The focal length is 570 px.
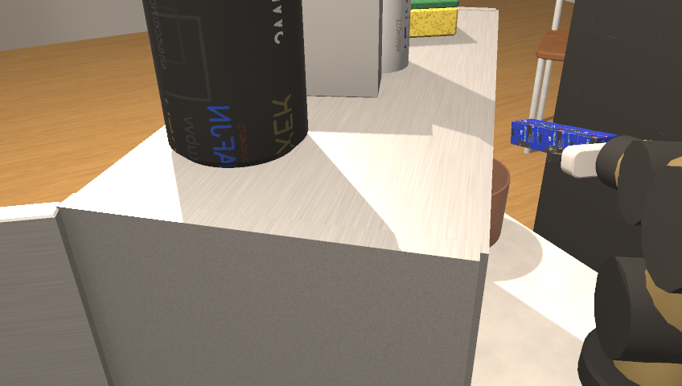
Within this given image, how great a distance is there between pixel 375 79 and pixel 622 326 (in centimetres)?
35.0

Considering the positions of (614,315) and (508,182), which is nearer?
(614,315)

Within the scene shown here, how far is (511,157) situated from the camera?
2.511 m

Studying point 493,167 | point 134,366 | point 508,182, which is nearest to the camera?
point 134,366

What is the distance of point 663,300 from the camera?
0.502m

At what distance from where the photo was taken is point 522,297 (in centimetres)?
74.2

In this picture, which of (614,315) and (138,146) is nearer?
(138,146)

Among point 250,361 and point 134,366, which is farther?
point 134,366

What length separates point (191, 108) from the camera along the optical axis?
284 mm

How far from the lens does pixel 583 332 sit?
68.4 centimetres

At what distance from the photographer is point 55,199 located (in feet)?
7.409

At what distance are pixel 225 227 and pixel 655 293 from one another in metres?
0.430

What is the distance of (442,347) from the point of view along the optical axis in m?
0.255

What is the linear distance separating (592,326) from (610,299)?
0.143m

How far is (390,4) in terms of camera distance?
413 millimetres

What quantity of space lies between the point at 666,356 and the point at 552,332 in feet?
0.541

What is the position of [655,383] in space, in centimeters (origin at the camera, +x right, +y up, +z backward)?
(31.1, -18.9, -56.0)

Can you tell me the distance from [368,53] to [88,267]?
215mm

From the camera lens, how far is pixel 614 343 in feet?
1.808

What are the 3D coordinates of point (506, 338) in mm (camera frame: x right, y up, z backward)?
(197, -174, -677)

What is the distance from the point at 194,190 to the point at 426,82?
20.8 centimetres

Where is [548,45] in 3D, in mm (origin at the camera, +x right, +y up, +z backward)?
(879, 624, -2393)

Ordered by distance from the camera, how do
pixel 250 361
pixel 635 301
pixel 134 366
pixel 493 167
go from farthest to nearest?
pixel 493 167
pixel 635 301
pixel 134 366
pixel 250 361
